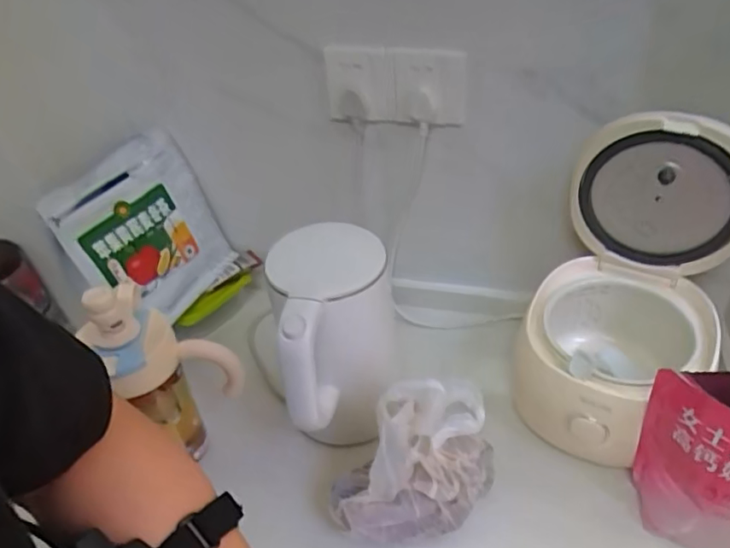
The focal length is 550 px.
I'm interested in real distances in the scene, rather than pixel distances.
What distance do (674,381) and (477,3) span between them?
0.389 meters

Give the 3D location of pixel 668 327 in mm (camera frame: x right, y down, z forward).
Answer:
(406, 71, 702)

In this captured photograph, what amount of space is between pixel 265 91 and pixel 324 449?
0.504 m

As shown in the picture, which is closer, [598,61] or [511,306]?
[598,61]

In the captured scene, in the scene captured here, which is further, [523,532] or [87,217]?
[87,217]

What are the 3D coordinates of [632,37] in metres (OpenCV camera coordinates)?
(0.315, -0.277, 0.641)

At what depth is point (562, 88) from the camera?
2.383 feet

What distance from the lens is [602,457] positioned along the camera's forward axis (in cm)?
62.1

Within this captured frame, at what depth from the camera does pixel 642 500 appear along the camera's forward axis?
0.596m

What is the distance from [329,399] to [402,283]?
0.336 m

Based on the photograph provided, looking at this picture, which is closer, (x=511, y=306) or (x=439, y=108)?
(x=439, y=108)

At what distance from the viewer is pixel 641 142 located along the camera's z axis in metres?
0.587

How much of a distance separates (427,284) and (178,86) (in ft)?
1.580

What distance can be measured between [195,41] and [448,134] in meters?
0.374

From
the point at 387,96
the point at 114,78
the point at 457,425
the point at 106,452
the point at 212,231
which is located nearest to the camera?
the point at 106,452

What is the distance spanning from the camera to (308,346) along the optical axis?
0.543m

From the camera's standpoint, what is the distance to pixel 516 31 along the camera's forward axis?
22.97 inches

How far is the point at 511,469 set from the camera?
64.3cm

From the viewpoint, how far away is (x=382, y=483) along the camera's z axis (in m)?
0.560

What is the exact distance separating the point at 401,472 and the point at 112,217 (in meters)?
0.513

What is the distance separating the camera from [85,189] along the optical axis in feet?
2.481

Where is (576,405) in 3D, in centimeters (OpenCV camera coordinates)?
(22.9, 14.3, 57.2)

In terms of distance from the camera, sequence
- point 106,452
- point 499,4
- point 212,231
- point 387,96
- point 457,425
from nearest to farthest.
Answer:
point 106,452, point 499,4, point 457,425, point 387,96, point 212,231
